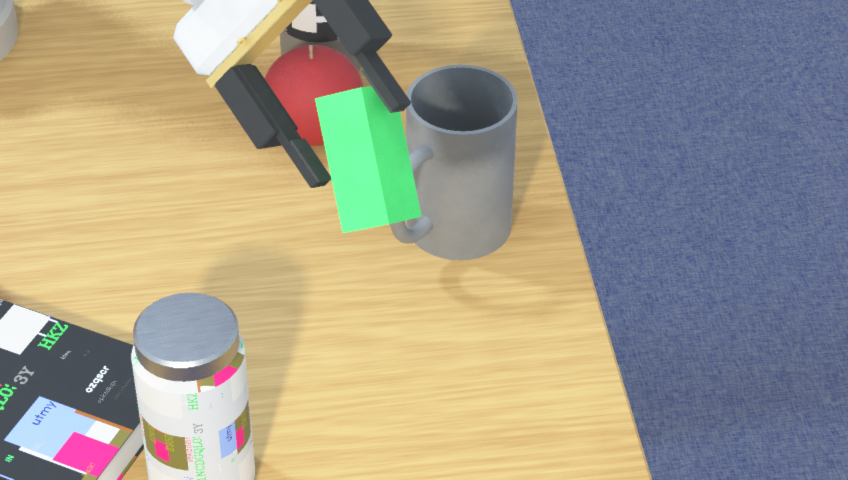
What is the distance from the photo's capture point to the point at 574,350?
1.206 metres

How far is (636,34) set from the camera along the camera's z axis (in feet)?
9.527

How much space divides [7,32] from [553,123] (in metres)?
1.422

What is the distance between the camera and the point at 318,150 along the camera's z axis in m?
1.348

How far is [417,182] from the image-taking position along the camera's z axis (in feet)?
4.062

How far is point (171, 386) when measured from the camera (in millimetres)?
1032

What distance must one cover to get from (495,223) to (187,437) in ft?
0.959

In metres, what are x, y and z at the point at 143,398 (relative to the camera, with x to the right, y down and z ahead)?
(-0.154, 0.087, 1.051)

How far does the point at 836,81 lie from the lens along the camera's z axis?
2.822m

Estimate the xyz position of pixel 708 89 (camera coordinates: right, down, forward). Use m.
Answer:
(0.416, -0.220, 2.806)

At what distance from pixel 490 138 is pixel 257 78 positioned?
9.40 inches

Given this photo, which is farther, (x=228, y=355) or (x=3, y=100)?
(x=3, y=100)

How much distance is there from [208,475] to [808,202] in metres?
1.685

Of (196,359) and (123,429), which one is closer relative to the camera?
(196,359)

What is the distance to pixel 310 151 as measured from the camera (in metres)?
0.989

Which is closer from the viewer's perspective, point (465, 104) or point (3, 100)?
point (465, 104)

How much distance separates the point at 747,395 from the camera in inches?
92.98
